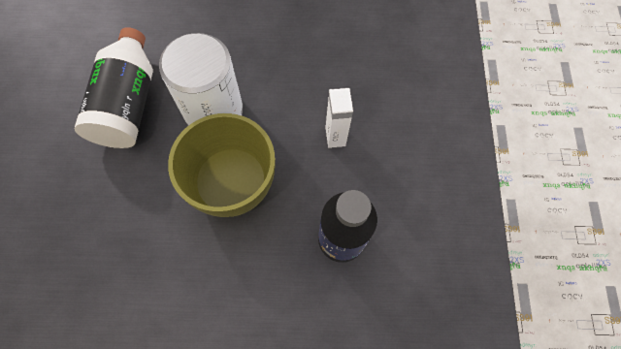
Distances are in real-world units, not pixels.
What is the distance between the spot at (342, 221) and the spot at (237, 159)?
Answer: 19 centimeters
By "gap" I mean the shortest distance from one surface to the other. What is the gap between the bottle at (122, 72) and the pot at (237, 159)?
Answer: 6 centimeters
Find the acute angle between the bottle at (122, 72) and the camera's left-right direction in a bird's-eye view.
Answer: 85°
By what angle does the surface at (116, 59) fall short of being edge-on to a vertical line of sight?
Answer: 80°
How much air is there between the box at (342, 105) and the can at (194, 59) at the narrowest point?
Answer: 11 centimeters
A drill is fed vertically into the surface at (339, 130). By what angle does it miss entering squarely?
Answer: 90°
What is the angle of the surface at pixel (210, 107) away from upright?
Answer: 0°
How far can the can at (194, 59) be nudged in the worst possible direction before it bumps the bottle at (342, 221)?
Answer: 16 centimeters
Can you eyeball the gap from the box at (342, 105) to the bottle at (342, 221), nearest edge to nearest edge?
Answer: 9 centimeters
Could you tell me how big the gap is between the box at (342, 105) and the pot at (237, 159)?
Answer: 7 centimeters
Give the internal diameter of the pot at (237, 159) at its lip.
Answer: 10 centimeters
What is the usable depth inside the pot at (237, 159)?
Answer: 6 centimeters
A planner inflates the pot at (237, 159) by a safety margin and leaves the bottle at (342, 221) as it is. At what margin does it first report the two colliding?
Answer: 6 centimeters
